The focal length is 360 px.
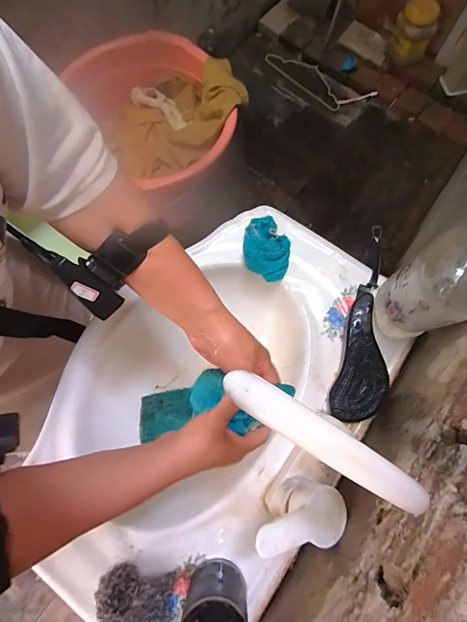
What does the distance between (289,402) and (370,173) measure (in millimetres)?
1459

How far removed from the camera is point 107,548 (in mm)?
501

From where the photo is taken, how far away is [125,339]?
576 millimetres

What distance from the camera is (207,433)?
378mm

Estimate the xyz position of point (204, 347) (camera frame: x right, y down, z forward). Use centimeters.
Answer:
(-2.9, 3.6, 38.1)

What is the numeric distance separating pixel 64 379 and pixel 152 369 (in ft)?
0.46

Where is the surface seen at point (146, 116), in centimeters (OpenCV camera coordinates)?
(-25.6, -58.3, 104.1)

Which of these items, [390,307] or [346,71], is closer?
[390,307]

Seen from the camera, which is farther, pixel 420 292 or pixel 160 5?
pixel 160 5

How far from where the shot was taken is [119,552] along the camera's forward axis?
499 mm

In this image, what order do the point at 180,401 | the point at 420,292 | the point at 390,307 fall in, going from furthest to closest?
the point at 180,401
the point at 390,307
the point at 420,292

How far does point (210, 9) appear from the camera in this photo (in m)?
1.27

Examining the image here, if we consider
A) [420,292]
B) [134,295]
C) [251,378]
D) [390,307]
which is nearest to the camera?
[251,378]

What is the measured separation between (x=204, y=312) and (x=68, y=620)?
4.044 ft

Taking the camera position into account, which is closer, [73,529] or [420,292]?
[73,529]

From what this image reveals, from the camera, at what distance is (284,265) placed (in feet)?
1.78

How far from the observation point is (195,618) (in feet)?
1.26

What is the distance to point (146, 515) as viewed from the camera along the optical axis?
0.52m

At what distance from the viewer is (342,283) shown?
22.34 inches

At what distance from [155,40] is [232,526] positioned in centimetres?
120.3

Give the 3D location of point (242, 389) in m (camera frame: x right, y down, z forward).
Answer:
(0.006, 0.051, 0.248)

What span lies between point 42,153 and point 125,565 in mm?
476

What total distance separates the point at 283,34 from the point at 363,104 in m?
0.58
